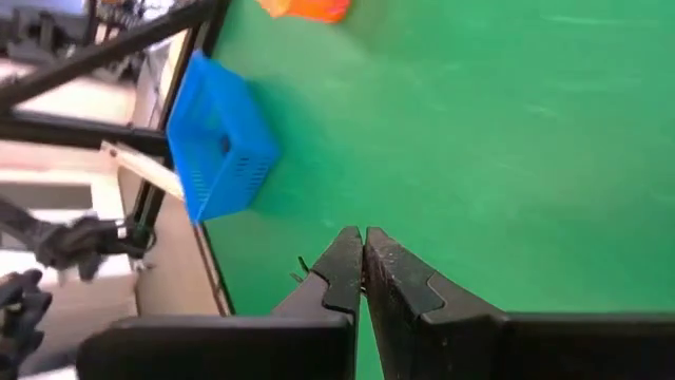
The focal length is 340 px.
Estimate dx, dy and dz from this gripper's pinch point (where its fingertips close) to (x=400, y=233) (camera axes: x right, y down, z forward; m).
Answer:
(0.031, 0.010, 0.117)

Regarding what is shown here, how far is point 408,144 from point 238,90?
207 millimetres

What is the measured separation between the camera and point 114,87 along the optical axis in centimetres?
376.4

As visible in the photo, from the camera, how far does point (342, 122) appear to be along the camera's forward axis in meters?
0.272

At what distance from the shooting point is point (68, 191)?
3736 mm

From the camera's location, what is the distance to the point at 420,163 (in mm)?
217

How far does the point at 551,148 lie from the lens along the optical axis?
163mm

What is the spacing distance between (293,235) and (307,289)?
250 mm

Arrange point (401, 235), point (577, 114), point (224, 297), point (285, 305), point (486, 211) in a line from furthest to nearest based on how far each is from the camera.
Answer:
1. point (224, 297)
2. point (401, 235)
3. point (486, 211)
4. point (577, 114)
5. point (285, 305)

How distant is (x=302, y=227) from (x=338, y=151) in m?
0.077

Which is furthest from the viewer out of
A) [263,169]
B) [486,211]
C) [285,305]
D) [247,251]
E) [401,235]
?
[247,251]

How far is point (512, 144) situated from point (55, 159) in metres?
5.170

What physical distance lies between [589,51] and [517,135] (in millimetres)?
46

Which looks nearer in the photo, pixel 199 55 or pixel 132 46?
pixel 199 55

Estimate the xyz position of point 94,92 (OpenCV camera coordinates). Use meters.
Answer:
(-2.624, -1.058, 3.664)

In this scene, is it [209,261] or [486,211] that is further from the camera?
[209,261]

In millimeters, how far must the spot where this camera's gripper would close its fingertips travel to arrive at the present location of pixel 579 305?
112

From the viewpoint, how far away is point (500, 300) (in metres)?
0.178

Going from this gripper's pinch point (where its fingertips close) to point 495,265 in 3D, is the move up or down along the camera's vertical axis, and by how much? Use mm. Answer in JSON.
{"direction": "down", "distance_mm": 21}

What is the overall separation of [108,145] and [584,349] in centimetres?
57.3

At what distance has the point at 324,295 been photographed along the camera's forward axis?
6.5 centimetres

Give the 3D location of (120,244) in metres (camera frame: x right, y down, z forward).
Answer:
(-0.405, 0.101, 0.637)

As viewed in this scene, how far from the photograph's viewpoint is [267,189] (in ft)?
1.151

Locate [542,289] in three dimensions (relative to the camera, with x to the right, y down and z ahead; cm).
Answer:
(9.9, 4.8, 16.3)

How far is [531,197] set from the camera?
0.169 meters

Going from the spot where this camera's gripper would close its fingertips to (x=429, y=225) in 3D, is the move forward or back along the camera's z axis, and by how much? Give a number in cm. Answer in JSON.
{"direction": "forward", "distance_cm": 10.1}

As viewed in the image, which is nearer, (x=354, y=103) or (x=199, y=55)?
(x=354, y=103)
